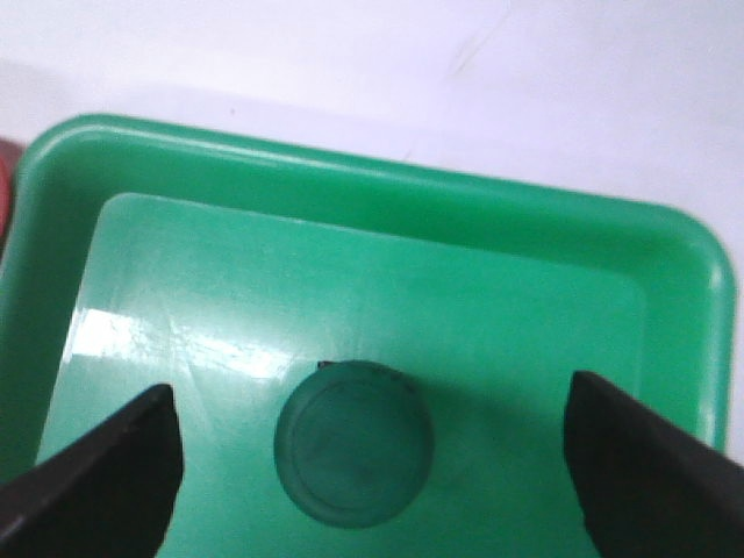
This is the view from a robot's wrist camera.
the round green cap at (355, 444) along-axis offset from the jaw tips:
1.9 cm
